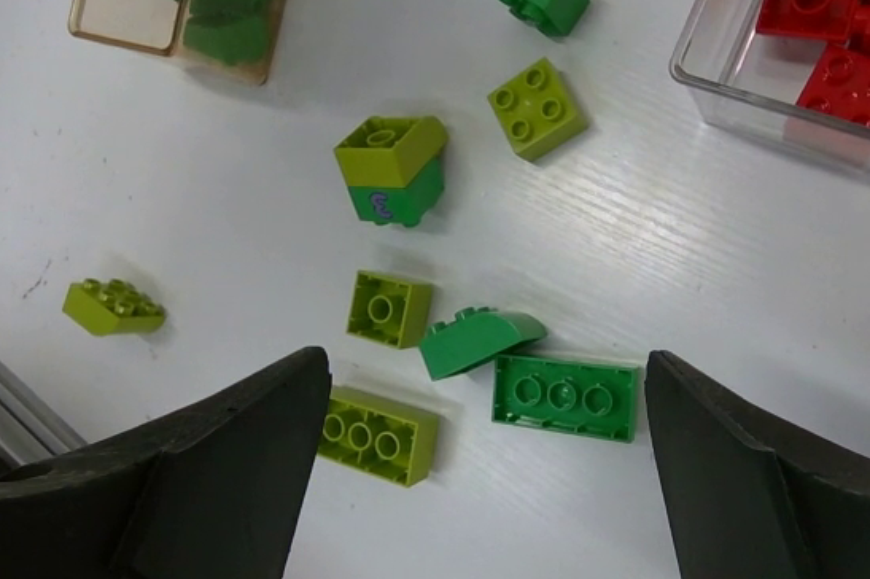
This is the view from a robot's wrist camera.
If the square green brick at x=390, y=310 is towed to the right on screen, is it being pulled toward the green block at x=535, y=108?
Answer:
Yes
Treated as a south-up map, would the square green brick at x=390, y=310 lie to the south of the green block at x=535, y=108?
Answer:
No
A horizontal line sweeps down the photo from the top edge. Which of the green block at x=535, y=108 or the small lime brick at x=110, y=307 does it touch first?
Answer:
The green block
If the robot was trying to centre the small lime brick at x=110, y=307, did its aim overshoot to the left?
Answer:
No
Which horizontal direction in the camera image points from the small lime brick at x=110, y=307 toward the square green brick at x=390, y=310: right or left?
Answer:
Right
